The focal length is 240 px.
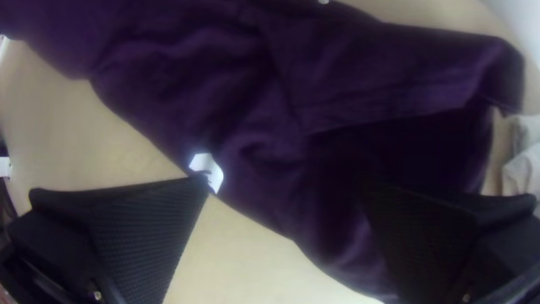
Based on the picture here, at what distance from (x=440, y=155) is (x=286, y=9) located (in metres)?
0.158

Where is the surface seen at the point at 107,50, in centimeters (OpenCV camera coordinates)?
(-17.4, -9.9, 19.4)

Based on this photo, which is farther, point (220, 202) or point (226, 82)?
point (220, 202)

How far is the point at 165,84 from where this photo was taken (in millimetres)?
188

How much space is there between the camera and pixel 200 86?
0.607 feet

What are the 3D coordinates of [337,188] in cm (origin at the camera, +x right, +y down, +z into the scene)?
(4.5, 2.6, 15.9)

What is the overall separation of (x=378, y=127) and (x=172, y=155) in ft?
0.544

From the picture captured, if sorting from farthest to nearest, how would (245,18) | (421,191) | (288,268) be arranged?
(288,268) → (245,18) → (421,191)

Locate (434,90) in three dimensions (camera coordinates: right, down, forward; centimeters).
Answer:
(10.3, -3.6, 12.1)

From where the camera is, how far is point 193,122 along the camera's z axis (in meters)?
0.188

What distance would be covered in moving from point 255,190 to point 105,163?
184mm

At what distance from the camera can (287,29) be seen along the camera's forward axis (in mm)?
155

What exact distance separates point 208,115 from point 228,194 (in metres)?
0.065

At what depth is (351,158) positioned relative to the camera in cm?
15.6

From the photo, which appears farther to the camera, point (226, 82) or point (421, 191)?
point (226, 82)

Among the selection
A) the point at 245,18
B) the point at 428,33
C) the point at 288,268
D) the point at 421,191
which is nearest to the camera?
the point at 421,191

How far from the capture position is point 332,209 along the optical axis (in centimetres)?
16.0

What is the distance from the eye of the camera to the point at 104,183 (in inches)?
9.12

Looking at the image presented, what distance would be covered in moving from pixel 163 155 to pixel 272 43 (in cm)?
14.5

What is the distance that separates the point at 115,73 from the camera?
196mm

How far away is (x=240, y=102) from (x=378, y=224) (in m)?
0.129

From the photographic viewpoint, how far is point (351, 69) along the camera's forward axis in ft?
0.459

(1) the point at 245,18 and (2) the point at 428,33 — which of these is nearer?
(2) the point at 428,33
